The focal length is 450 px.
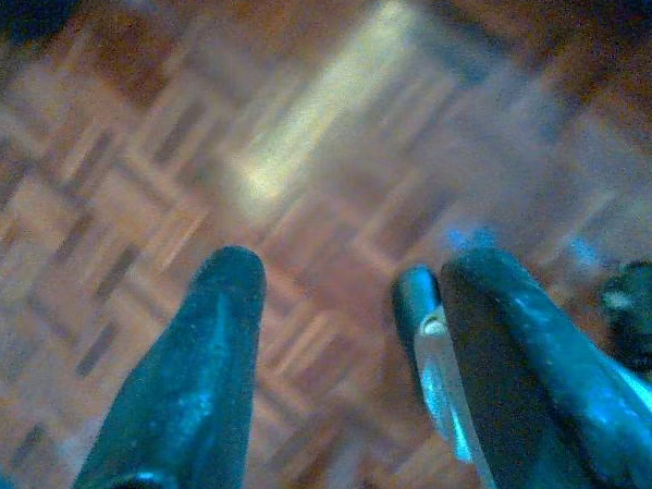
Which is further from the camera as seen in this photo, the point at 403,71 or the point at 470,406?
the point at 403,71

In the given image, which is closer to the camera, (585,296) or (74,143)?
(585,296)

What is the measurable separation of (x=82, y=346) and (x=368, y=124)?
583 mm

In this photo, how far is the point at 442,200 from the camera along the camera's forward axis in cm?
61.7

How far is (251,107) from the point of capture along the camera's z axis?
65.2 cm

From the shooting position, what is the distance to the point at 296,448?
2.222ft

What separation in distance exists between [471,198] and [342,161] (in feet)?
0.614

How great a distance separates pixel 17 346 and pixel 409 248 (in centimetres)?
68.1

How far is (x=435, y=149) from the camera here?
61.4 centimetres

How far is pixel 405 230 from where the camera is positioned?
627 mm

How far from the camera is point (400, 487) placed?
65.7cm

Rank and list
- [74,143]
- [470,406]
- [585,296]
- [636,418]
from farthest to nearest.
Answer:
1. [74,143]
2. [585,296]
3. [470,406]
4. [636,418]

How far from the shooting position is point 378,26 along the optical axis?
61.7 centimetres

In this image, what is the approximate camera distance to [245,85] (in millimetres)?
652

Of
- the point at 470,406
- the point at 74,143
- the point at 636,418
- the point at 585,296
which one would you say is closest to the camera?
the point at 636,418

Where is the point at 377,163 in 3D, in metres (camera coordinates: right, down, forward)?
(0.070, -0.113, 0.627)

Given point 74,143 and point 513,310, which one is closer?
point 513,310

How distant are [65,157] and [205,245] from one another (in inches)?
11.02

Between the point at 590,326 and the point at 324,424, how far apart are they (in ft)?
1.311

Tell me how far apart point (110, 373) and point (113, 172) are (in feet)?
1.074

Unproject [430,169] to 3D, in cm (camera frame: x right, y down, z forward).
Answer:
(14.3, -10.4, 61.7)

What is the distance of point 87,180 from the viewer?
0.702m

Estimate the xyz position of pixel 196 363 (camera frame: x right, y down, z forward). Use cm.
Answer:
(-1.7, 1.6, 5.9)
